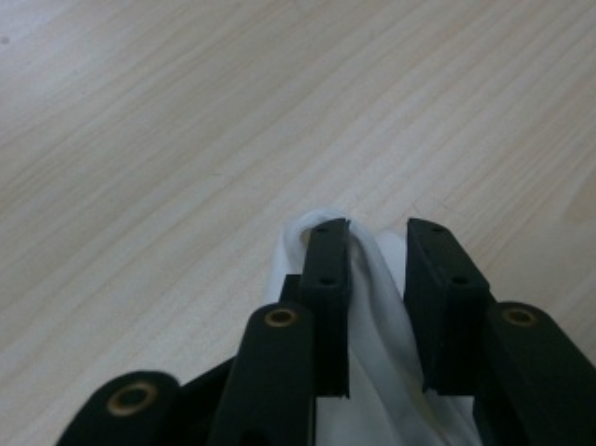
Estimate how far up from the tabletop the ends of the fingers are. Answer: 47 millimetres
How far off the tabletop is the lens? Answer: 158 millimetres
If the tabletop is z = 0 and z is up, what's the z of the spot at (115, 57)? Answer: 0 millimetres
